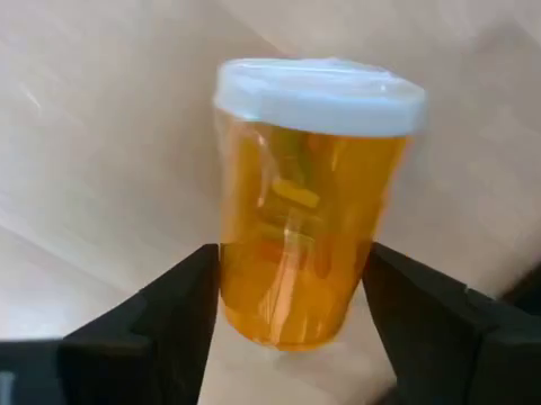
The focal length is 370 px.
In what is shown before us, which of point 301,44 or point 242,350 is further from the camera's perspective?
point 242,350

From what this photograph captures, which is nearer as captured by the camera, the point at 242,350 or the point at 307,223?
the point at 307,223

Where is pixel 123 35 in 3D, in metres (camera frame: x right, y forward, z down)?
(-0.039, 0.094, -0.044)

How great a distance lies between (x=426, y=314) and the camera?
71mm

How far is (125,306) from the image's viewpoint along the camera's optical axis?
68 mm

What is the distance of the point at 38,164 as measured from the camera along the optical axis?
10.5 cm

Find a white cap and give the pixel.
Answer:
(321, 99)

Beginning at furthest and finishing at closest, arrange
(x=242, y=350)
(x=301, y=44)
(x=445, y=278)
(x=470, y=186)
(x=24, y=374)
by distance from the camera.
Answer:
(x=242, y=350) → (x=470, y=186) → (x=301, y=44) → (x=445, y=278) → (x=24, y=374)

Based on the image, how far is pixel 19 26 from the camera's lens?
3.57 inches

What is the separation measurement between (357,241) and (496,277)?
0.075 m

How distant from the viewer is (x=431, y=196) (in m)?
0.122

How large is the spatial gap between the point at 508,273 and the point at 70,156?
0.159m

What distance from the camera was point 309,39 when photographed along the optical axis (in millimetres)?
99

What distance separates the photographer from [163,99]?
10.1 centimetres

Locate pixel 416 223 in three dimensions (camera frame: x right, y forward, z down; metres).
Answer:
(0.050, 0.126, 0.007)

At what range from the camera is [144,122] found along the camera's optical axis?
4.07 inches

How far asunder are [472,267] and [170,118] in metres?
0.119

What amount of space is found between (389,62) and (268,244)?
0.203 ft
